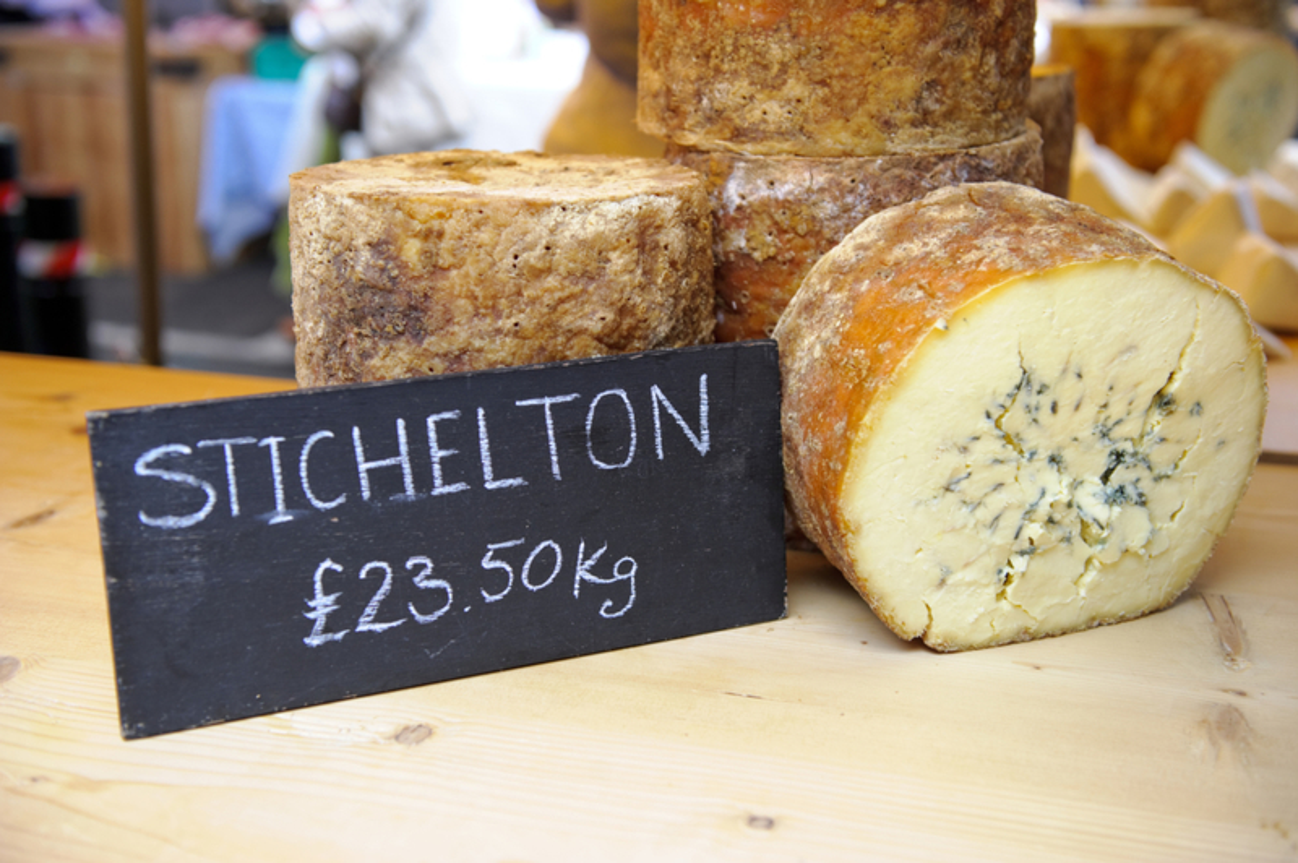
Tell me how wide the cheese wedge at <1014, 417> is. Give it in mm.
208 mm
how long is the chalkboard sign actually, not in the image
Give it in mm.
301 mm
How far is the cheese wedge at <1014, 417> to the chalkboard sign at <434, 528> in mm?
263 mm
